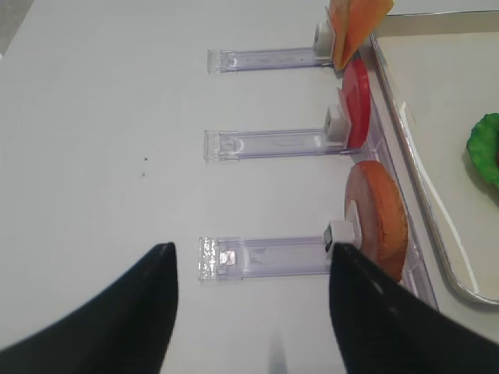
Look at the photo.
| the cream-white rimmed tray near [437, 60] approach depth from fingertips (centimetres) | 38.0 |
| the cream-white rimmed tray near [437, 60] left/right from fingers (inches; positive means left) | -9.1 |
